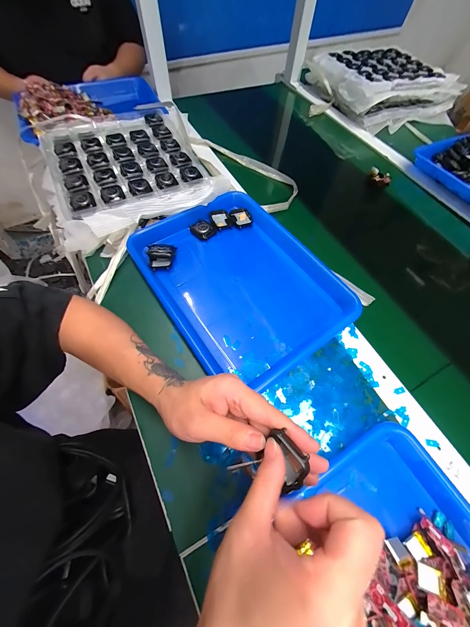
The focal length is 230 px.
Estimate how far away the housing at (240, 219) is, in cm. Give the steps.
Edge pixels: (229, 218), (252, 218)
Real span ≈ 4.4 cm
Span in pixels = 252 - 229 = 23 px
Depth = focal length · real span / span in pixels = 230 · 4.4 / 23 = 44.0 cm
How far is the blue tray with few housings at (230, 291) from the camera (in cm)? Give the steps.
Edge pixels: (182, 211), (298, 364)
Real span ≈ 31.8 cm
Span in pixels = √((298 - 182)² + (364 - 211)²) = 192 px
Depth = focal length · real span / span in pixels = 230 · 31.8 / 192 = 38.1 cm
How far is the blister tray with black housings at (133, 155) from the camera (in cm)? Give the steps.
Edge pixels: (50, 176), (188, 141)
Real span ≈ 30.0 cm
Span in pixels = √((188 - 50)² + (176 - 141)²) = 142 px
Depth = focal length · real span / span in pixels = 230 · 30.0 / 142 = 48.6 cm
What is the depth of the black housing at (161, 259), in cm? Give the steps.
Edge pixels: (145, 252), (176, 252)
Real span ≈ 5.3 cm
Span in pixels = 176 - 145 = 31 px
Depth = focal length · real span / span in pixels = 230 · 5.3 / 31 = 39.3 cm
